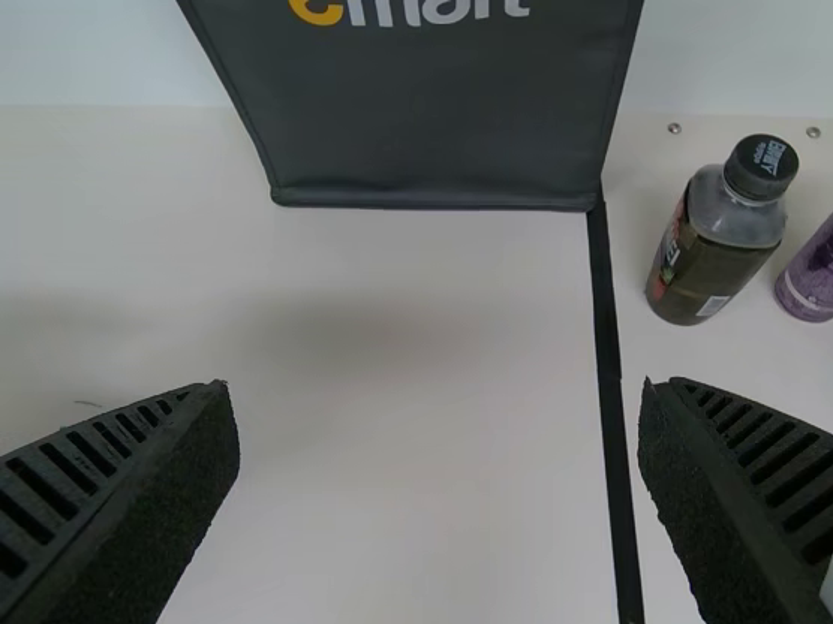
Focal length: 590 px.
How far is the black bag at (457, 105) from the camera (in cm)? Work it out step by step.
Real size ≈ 29.3 cm
Edges: (235, 105), (616, 105)
Apparent size = 616 - 235 = 381 px
Depth = focal length × real size / apparent size = 590 × 29.3 / 381 = 45.4 cm
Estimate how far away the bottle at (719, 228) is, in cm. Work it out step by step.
Real size ≈ 7.0 cm
Edges: (676, 208), (771, 252)
Apparent size = √((771 - 676)² + (252 - 208)²) = 105 px
Depth = focal length × real size / apparent size = 590 × 7.0 / 105 = 39.3 cm
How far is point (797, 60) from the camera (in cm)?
55.7
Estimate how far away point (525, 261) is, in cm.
52.2
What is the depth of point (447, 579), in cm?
40.7
